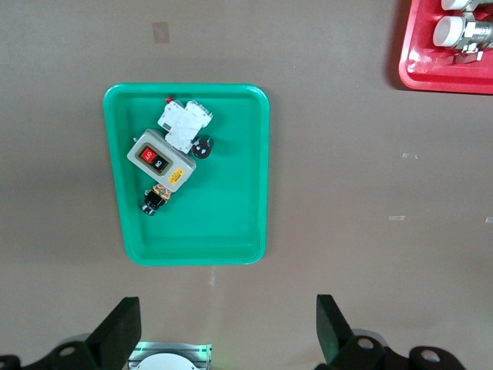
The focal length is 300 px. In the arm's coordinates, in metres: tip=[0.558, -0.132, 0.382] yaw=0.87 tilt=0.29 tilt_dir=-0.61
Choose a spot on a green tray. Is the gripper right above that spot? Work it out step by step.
Green tray: pixel (212, 223)
Spot straight below the gripper: (235, 142)
Offset right in the image ≈ -0.050 m
Offset up in the image ≈ -0.156 m
Image right, in the arm's axes = (cos(yaw), sin(yaw)) = (cos(0.87), sin(0.87)) = (0.645, 0.764)
Image up, in the arm's axes = (-sin(yaw), cos(yaw)) = (-0.764, 0.645)
Move = offset right · image right + offset up · image up = -0.050 · (0.645, 0.764) + (-0.156) · (-0.764, 0.645) = (0.087, -0.139) m
Target = tip + move = (0.558, -0.132) + (0.087, -0.139) = (0.645, -0.271) m
Distance to move = √(0.087² + (-0.139)²) = 0.164 m
Lined up (within 0.02 m)? 0.164 ≥ 0.02, so no
